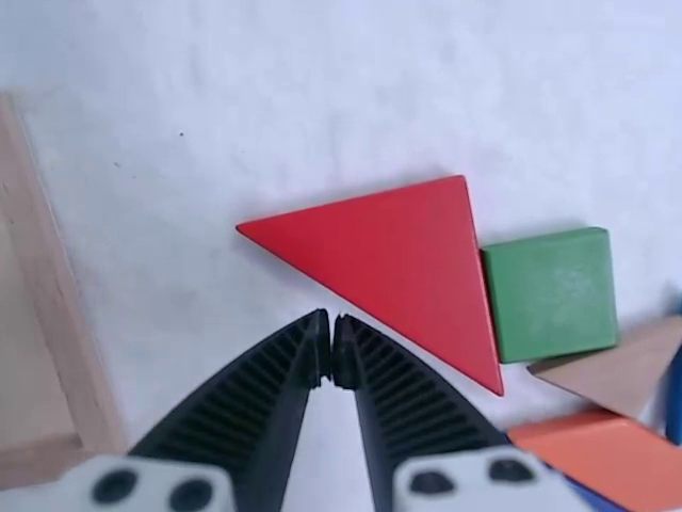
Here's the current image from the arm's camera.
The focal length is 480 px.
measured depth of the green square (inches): 6
